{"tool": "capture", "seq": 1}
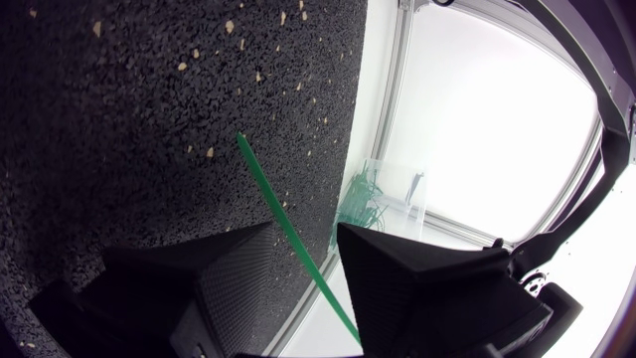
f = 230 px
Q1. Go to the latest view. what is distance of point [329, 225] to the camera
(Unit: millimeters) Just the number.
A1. 409

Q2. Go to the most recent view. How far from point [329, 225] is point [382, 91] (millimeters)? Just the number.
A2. 358

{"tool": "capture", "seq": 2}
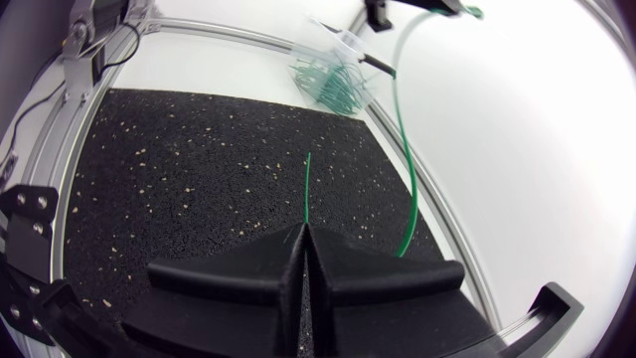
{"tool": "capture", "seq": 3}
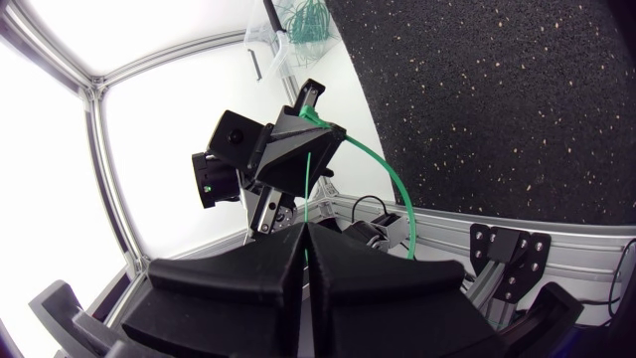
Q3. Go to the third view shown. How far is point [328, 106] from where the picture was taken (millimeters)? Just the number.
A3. 673

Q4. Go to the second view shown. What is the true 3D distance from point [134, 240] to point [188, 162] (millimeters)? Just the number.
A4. 123

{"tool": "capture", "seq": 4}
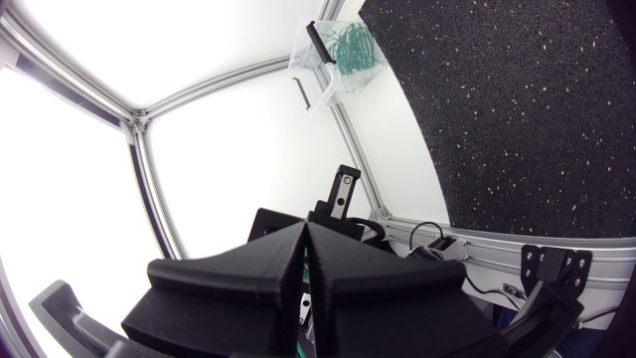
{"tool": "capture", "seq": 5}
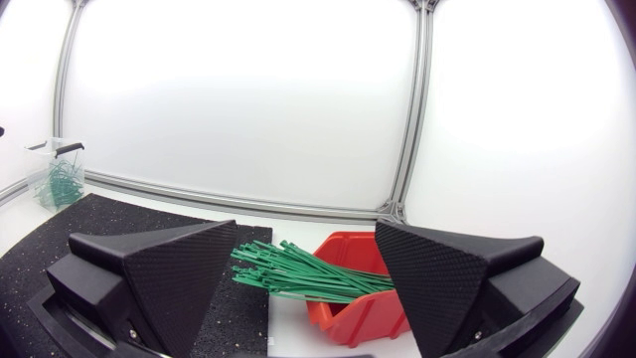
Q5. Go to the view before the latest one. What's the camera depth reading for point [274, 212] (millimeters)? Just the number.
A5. 216

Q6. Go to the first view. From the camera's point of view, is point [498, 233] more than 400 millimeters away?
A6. yes

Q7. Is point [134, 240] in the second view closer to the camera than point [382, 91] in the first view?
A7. yes

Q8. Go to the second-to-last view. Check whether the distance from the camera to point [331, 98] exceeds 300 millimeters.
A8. yes

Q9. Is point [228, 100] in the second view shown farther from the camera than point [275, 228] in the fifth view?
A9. no

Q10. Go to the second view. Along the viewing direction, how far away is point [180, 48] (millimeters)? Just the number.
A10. 449

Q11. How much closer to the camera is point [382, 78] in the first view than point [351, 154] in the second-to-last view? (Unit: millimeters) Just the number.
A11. 348

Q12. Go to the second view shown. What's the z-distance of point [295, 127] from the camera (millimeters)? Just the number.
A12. 417

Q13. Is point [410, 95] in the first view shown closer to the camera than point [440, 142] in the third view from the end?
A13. no

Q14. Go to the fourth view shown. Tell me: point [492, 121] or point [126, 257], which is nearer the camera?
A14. point [492, 121]

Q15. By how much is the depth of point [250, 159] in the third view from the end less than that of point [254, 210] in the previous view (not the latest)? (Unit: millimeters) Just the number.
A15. 548

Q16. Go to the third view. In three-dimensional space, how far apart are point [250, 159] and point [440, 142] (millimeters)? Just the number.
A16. 325

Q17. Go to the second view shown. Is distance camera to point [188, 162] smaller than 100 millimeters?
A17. no

